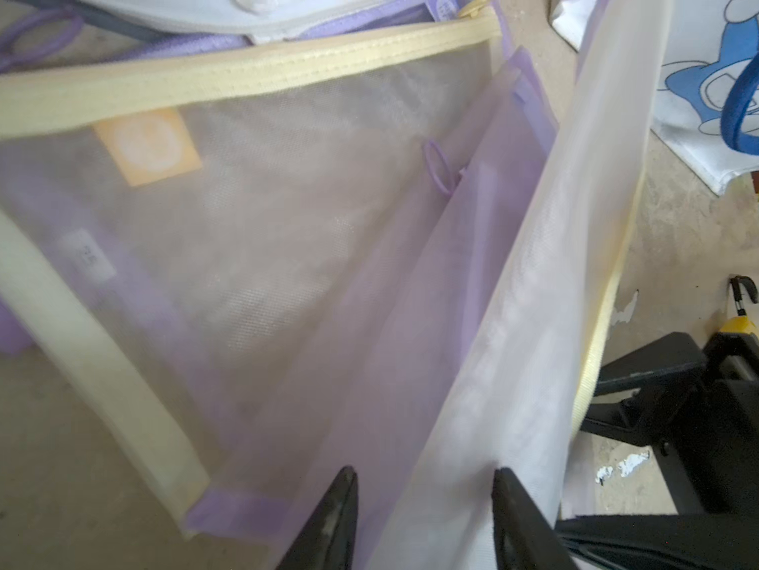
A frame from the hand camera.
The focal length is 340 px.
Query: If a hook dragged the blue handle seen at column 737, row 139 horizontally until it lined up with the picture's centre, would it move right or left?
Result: left
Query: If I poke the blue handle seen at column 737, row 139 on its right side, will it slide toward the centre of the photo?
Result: yes
